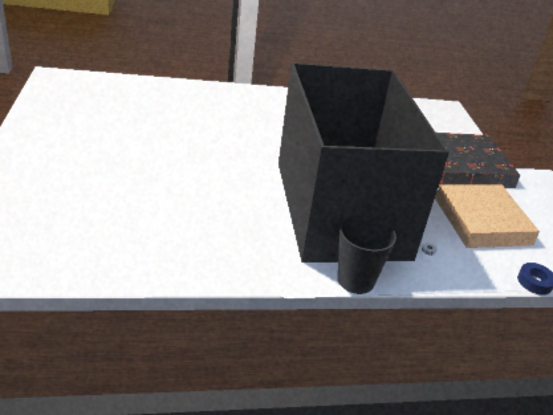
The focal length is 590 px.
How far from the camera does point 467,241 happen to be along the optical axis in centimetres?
104.2

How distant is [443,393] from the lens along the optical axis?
0.538 metres

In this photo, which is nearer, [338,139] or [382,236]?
[382,236]

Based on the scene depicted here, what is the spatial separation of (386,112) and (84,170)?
0.574m

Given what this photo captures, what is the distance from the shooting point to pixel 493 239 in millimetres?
1046

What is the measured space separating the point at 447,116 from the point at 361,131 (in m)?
0.421

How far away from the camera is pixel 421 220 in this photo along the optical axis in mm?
951

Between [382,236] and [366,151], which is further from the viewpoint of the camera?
[382,236]

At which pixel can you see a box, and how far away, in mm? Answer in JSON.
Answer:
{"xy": [486, 215], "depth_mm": 1077}

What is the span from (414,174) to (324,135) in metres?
0.321

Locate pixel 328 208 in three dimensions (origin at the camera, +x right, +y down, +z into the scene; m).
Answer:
(0.082, 0.002, 0.911)

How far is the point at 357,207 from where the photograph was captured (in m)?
0.917

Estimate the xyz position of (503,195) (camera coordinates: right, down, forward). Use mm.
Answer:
(453, -24, 1141)

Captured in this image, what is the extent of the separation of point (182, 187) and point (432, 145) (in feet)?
1.521

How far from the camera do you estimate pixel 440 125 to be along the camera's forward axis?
1444 mm

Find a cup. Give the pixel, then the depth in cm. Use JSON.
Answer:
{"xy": [358, 260], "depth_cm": 87.4}

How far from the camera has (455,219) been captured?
108.5cm

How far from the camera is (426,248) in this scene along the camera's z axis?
1022 millimetres
